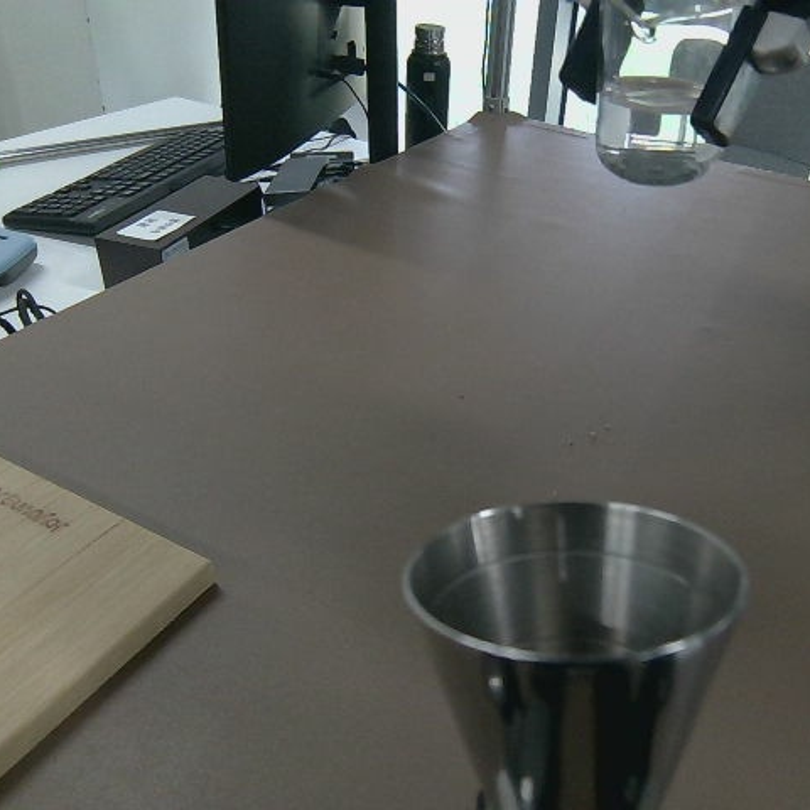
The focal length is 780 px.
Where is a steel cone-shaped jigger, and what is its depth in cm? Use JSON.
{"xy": [581, 620], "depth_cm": 12.9}
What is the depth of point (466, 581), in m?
0.12
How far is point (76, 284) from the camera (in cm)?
87.6
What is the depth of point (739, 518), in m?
0.52
